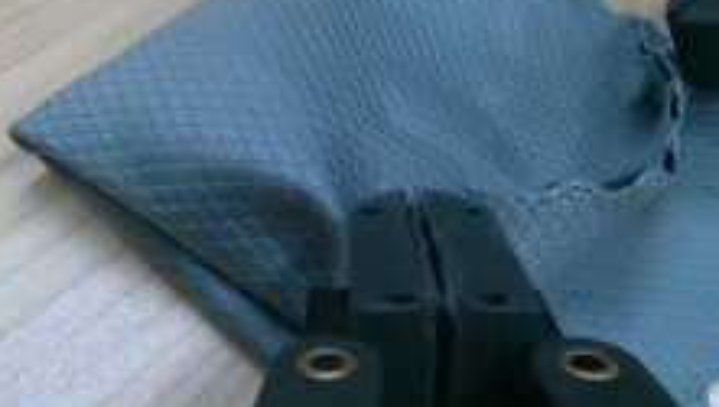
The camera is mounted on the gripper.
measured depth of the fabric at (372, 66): 5.2 inches.
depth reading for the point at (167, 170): 4.0 inches.
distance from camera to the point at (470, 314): 3.0 inches.
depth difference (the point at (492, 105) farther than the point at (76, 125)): 1.5 inches.
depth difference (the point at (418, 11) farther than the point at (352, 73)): 0.8 inches.
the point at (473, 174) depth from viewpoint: 5.1 inches.
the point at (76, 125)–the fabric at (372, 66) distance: 2.1 inches.
